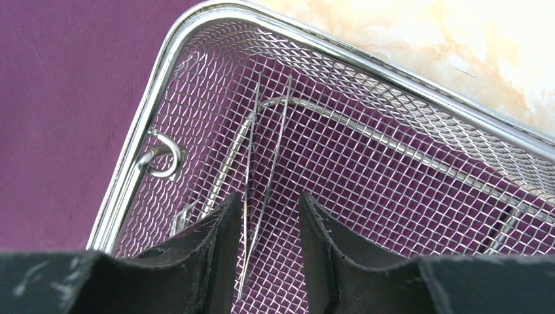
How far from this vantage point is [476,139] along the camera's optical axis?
0.387 ft

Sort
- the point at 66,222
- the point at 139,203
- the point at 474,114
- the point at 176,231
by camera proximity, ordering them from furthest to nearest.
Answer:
the point at 66,222 → the point at 176,231 → the point at 139,203 → the point at 474,114

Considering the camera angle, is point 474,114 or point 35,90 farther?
point 35,90

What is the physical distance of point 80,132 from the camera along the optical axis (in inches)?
7.28

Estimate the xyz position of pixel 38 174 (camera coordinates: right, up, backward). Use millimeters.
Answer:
(-165, -11, -194)

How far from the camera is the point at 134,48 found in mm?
173

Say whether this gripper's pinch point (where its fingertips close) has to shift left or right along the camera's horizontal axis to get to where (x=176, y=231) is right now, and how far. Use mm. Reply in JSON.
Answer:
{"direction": "left", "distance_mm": 58}

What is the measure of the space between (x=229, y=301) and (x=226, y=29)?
3.97 inches

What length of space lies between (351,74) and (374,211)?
8.5cm

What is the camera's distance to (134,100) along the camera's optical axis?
6.95 inches

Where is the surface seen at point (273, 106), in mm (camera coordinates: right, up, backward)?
(-2, 31, -165)

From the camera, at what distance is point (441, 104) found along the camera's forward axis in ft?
0.301

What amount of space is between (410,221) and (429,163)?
0.034m

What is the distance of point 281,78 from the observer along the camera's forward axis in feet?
0.529

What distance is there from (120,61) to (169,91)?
8.9 cm

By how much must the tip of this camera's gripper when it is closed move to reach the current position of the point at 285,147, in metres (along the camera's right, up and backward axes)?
(0.008, 0.027, -0.016)

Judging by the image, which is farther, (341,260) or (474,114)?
(474,114)

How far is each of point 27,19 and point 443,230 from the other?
0.947 feet

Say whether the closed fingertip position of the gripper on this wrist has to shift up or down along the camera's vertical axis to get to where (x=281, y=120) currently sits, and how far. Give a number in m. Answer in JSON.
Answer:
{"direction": "up", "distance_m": 0.043}

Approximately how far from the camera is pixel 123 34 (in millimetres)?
173

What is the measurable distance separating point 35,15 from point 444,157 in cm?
26.5

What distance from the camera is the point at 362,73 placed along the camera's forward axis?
0.319 feet

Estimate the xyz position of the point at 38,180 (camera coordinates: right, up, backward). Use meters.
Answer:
(-0.166, -0.015, -0.194)

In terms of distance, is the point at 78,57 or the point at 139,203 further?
the point at 78,57

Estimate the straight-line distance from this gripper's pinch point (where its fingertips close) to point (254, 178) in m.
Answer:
0.026

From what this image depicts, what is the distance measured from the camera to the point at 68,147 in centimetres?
18.8

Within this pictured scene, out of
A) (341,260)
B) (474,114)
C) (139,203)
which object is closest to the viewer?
(341,260)
